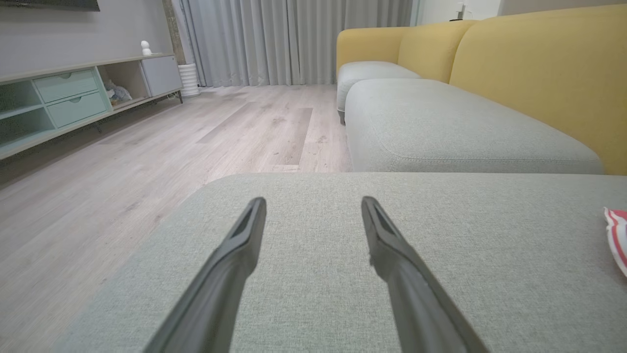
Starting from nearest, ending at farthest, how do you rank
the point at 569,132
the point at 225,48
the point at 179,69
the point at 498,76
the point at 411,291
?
1. the point at 411,291
2. the point at 569,132
3. the point at 498,76
4. the point at 179,69
5. the point at 225,48

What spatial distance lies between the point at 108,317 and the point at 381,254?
27.2cm

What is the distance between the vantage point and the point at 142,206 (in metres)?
0.996

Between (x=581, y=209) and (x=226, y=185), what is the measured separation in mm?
516

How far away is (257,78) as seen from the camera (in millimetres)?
3474

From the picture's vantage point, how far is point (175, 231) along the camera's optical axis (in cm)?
31.9

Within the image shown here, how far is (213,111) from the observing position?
228.6cm

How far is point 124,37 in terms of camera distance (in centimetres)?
217.7

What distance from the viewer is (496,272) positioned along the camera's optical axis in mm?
219

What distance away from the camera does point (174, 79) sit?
8.024ft

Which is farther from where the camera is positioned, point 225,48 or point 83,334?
point 225,48

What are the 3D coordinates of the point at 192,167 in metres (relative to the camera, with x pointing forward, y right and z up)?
(1.282, -0.655, 0.102)

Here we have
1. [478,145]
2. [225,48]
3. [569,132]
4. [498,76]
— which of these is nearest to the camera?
[478,145]

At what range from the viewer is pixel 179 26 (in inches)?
121.48

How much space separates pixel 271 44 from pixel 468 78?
281.2 cm

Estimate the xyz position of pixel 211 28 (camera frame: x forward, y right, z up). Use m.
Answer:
(3.170, -1.386, 2.151)

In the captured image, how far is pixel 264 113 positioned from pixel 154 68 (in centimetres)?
112.3

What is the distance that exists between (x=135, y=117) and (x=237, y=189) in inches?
97.71

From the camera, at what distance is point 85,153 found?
152.1cm

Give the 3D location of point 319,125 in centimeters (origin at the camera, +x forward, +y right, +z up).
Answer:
(183.8, 4.2, 47.3)

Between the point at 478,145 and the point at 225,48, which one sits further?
the point at 225,48

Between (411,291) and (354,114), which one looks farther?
(354,114)

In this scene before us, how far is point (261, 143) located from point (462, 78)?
4.017ft
